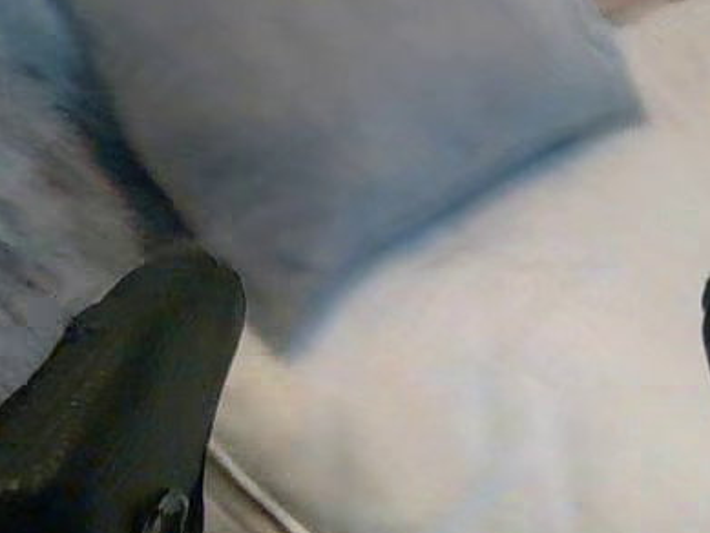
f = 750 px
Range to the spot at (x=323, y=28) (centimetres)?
approximately 45.0 centimetres
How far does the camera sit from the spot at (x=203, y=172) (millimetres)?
approximately 426 millimetres
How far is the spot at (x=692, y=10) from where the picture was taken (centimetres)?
approximately 89.9 centimetres
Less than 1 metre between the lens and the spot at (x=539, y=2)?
yes
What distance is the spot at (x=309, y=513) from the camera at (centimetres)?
approximately 40.8 centimetres
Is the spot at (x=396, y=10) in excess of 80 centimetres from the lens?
no
